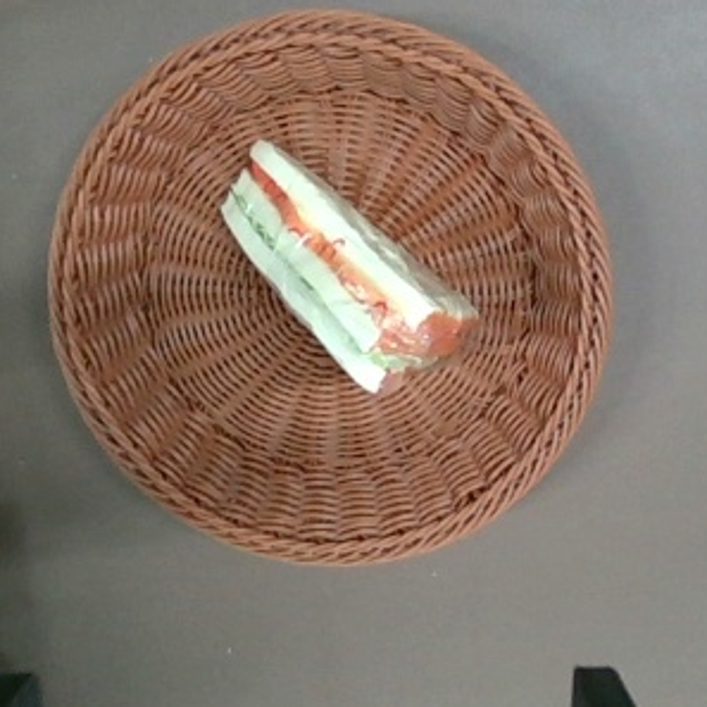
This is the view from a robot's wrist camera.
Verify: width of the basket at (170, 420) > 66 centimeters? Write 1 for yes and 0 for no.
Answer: 0
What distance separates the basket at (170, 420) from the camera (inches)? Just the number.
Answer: 20.7
